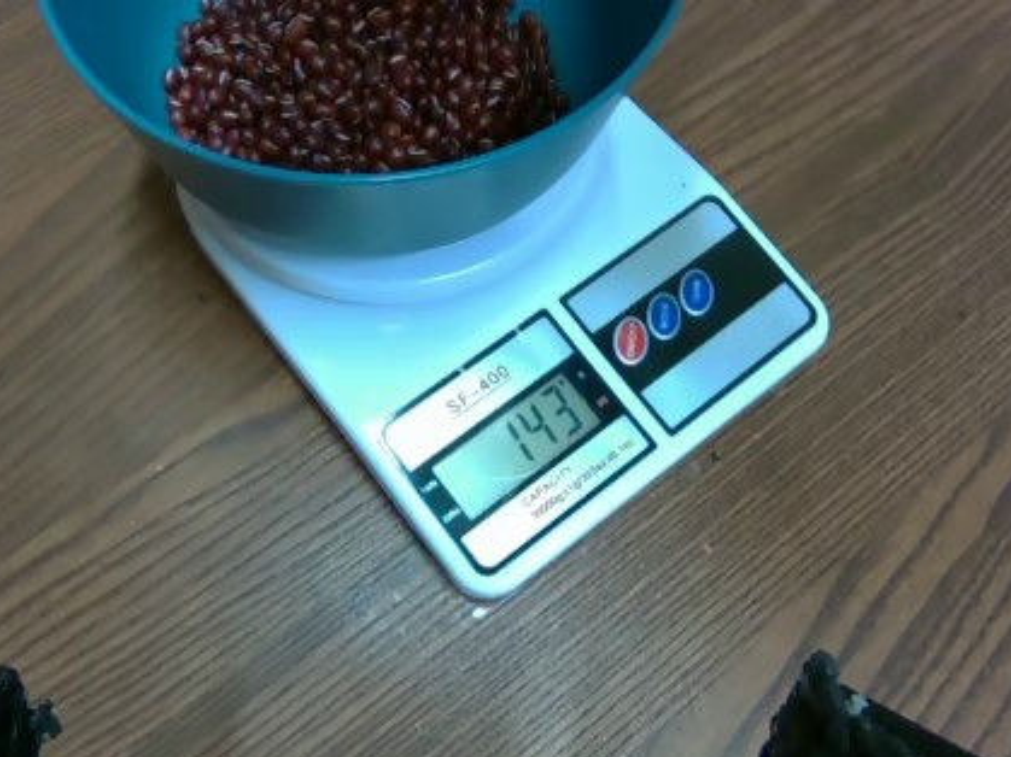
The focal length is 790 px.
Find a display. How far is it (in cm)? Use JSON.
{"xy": [546, 423], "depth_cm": 24.0}
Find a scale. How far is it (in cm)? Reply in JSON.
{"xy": [524, 360], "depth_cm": 24.4}
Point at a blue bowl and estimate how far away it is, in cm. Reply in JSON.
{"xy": [401, 213], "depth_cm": 18.8}
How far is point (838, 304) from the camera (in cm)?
27.3
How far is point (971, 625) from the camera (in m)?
0.237
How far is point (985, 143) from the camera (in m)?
0.295
